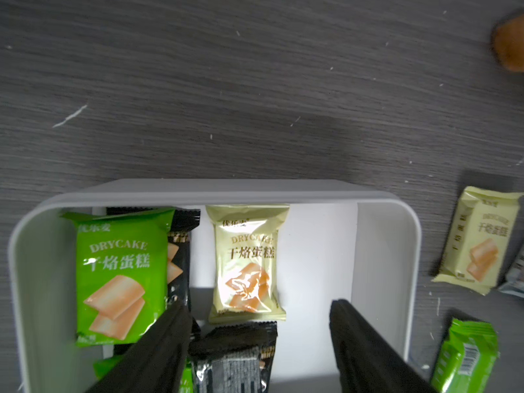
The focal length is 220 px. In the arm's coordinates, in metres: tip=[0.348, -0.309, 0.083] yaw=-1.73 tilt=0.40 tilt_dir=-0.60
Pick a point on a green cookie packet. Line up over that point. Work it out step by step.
Green cookie packet: pixel (122, 243)
Spot straight below the gripper: (241, 276)
Offset right in the picture: about -0.060 m
Offset up in the picture: about 0.026 m
Picture right, in the arm's axes = (cos(yaw), sin(yaw)) = (cos(-1.73), sin(-1.73)) = (-0.159, -0.987)
Picture up, in the arm's axes = (-sin(yaw), cos(yaw)) = (0.987, -0.159)
Move = offset right * picture right + offset up * picture up = -0.060 * (-0.159, -0.987) + 0.026 * (0.987, -0.159) = (0.035, 0.055) m
Goal = tip + move = (0.348, -0.309) + (0.035, 0.055) = (0.383, -0.254) m
Distance to move = sqrt(0.035^2 + 0.055^2) = 0.065 m
Lined up before the move (within 0.02 m)? 0.065 >= 0.02, so no
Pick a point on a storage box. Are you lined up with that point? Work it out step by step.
Storage box: pixel (349, 235)
Spot straight below the gripper: (241, 276)
Offset right in the picture: about 0.086 m
Offset up in the picture: about 0.011 m
Picture right, in the arm's axes = (cos(yaw), sin(yaw)) = (cos(-1.73), sin(-1.73)) = (-0.159, -0.987)
Picture up, in the arm's axes = (-sin(yaw), cos(yaw)) = (0.987, -0.159)
Move = offset right * picture right + offset up * picture up = 0.086 * (-0.159, -0.987) + 0.011 * (0.987, -0.159) = (-0.003, -0.087) m
Goal = tip + move = (0.348, -0.309) + (-0.003, -0.087) = (0.345, -0.396) m
Distance to move = sqrt((-0.003)^2 + (-0.087)^2) = 0.087 m
Lined up (within 0.02 m)? 0.087 >= 0.02, so no
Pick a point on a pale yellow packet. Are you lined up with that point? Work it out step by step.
Pale yellow packet: pixel (486, 210)
Spot straight below the gripper: (241, 276)
Offset right in the picture: about 0.193 m
Offset up in the picture: about 0.028 m
Picture right, in the arm's axes = (cos(yaw), sin(yaw)) = (cos(-1.73), sin(-1.73)) = (-0.159, -0.987)
Picture up, in the arm's axes = (-sin(yaw), cos(yaw)) = (0.987, -0.159)
Move = offset right * picture right + offset up * picture up = 0.193 * (-0.159, -0.987) + 0.028 * (0.987, -0.159) = (-0.003, -0.195) m
Goal = tip + move = (0.348, -0.309) + (-0.003, -0.195) = (0.345, -0.504) m
Distance to move = sqrt((-0.003)^2 + (-0.195)^2) = 0.195 m
Lined up (within 0.02 m)? 0.195 >= 0.02, so no
